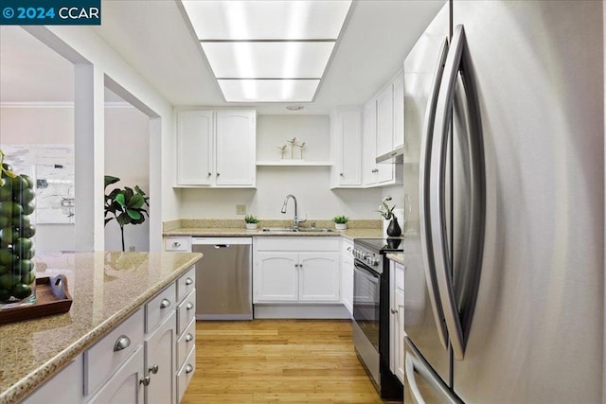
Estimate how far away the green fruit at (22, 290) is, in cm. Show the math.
Endpoints: (12, 291), (32, 291)
True span ≈ 5.1 cm
Span in the image = 32 - 12 = 20 px
Focal length ≈ 350 px
Distance = focal length × true span / span in the image = 350 × 5.1 / 20 = 89.2 cm
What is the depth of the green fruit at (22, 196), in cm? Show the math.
Endpoints: (13, 199), (35, 193)
True span ≈ 5.8 cm
Span in the image = √((35 - 13)² + (199 - 193)²) = 23 px
Distance = focal length × true span / span in the image = 350 × 5.8 / 23 = 88.3 cm
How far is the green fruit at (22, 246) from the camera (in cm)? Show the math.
Endpoints: (23, 237), (23, 258)
True span ≈ 5.3 cm
Span in the image = 258 - 237 = 21 px
Distance = focal length × true span / span in the image = 350 × 5.3 / 21 = 88.3 cm
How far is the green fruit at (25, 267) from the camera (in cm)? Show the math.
Endpoints: (14, 266), (33, 266)
True span ≈ 4.9 cm
Span in the image = 33 - 14 = 19 px
Distance = focal length × true span / span in the image = 350 × 4.9 / 19 = 90.3 cm
